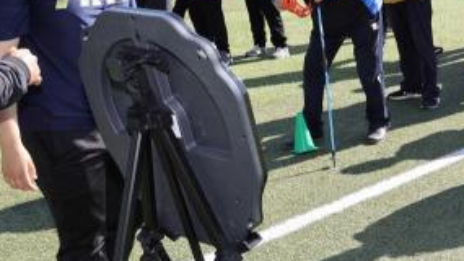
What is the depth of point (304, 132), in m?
6.301
